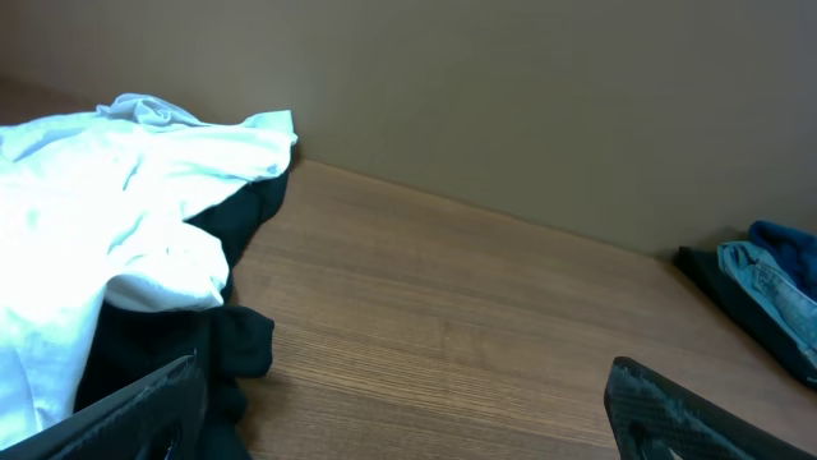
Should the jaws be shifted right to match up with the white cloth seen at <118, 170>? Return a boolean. False
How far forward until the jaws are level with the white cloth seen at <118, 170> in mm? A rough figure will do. Still 302 mm.
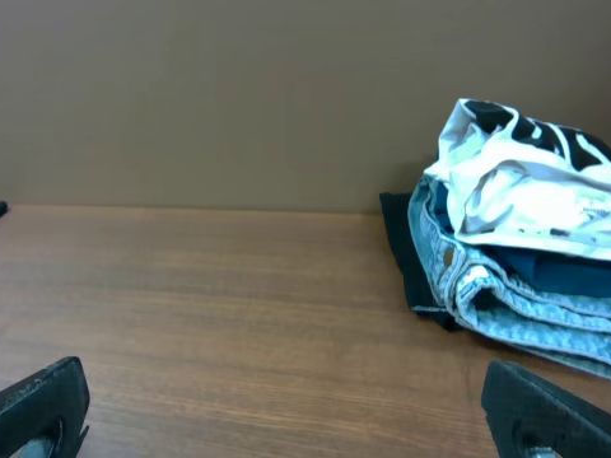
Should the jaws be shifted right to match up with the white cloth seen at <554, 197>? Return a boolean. True
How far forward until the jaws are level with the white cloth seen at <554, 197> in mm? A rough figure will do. Still 252 mm.
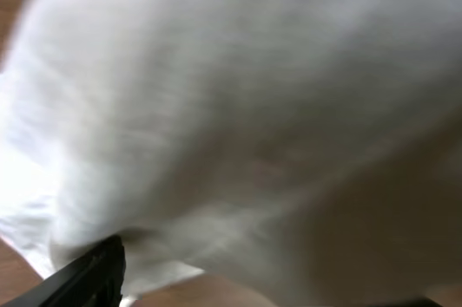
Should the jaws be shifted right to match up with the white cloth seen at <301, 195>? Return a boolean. True
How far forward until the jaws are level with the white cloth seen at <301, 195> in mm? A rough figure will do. Still 31 mm.
